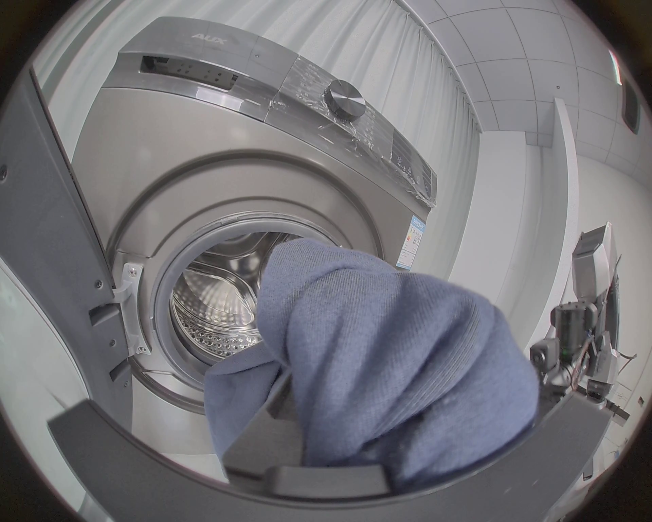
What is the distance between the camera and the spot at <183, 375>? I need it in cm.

18.9 cm

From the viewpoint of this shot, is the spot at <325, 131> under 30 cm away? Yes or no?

Yes

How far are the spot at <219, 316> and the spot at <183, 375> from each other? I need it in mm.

292 mm

